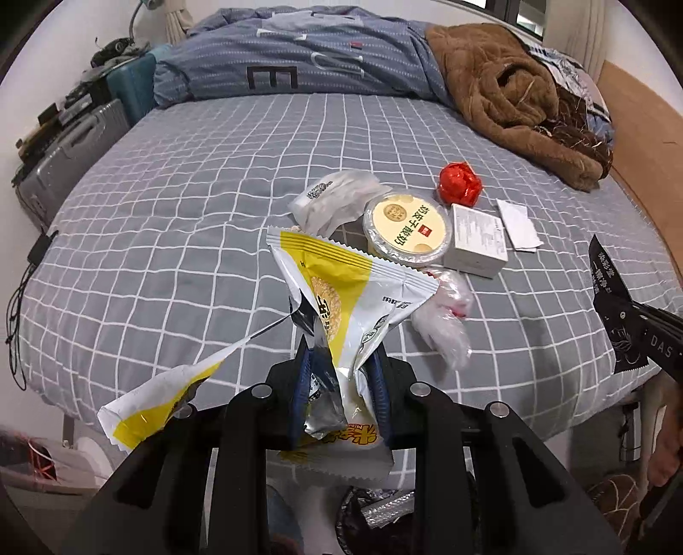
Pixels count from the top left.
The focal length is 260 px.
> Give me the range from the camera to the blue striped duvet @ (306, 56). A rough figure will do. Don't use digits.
twenty-one inches
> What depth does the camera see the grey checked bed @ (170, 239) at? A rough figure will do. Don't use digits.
eleven inches
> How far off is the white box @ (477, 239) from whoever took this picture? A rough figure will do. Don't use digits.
ten inches
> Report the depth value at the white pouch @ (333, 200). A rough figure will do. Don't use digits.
ten inches
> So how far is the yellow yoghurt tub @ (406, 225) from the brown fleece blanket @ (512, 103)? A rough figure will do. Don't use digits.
twenty-seven inches
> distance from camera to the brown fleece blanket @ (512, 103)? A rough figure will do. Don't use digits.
twenty inches
